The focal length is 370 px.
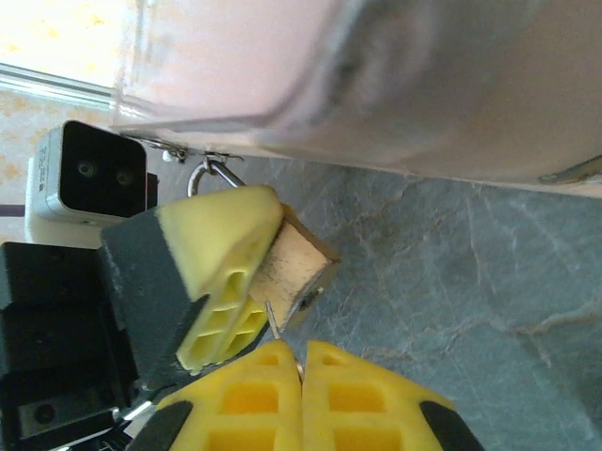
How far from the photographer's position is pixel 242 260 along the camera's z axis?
112 millimetres

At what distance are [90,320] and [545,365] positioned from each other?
14.6cm

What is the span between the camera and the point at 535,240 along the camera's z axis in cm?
9.7

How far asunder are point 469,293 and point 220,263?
0.08 metres

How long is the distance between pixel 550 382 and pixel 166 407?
0.299 feet

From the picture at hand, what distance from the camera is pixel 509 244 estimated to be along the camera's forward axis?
0.336 feet

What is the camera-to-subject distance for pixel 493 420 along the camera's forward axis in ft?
0.34

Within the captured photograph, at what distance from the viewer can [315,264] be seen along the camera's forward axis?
0.11 metres

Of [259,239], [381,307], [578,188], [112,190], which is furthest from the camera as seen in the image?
[112,190]

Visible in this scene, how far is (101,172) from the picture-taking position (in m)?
0.17

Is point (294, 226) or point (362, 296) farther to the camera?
point (362, 296)

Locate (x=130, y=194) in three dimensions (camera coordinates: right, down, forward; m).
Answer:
(-0.085, -0.013, 0.178)

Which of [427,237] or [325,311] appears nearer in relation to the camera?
[427,237]

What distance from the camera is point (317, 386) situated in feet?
0.22

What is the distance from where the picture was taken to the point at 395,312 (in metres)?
0.14

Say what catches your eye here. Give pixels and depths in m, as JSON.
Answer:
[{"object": "key", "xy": [275, 321], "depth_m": 0.117}]

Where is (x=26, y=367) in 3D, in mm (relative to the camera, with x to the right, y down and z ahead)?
(-85, 45, 112)

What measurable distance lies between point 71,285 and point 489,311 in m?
0.14
